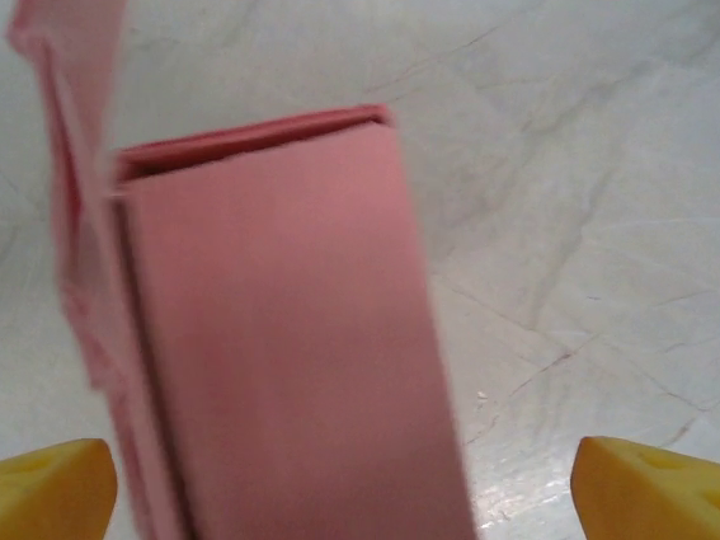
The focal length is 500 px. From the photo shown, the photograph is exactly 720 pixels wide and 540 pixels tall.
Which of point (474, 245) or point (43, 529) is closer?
point (43, 529)

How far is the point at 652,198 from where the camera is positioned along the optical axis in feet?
0.619

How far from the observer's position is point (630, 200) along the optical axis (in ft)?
0.616

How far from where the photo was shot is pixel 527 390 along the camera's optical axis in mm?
183

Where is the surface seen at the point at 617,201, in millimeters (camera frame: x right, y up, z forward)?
(95, 25, 187)

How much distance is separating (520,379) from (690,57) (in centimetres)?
13.6

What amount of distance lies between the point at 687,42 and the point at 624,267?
0.287 ft

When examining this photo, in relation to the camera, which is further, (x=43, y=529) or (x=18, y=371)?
(x=18, y=371)

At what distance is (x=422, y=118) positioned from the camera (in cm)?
17.9

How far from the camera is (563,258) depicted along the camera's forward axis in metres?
0.185

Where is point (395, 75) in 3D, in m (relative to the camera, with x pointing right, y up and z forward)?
(0.012, 0.069, 0.178)

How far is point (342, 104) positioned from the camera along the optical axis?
17.6cm

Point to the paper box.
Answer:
[282,352]

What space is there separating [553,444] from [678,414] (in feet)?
0.164

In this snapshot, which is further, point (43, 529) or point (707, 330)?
point (707, 330)

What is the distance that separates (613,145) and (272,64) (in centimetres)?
12.7

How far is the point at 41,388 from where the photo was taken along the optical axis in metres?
0.163

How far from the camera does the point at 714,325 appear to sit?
7.53 inches
